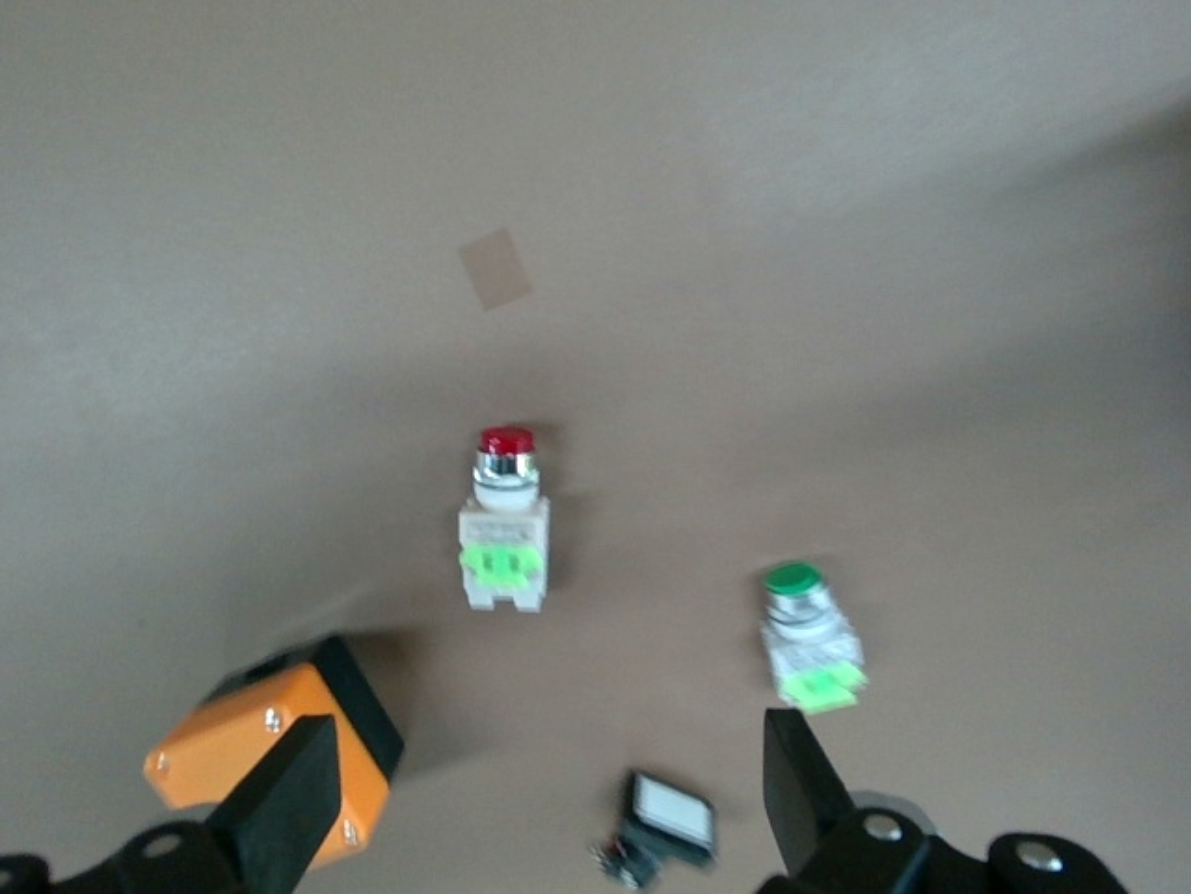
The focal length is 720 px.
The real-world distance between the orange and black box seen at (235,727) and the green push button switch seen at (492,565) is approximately 12.5 cm.
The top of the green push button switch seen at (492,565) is 2.6 cm above the work surface.
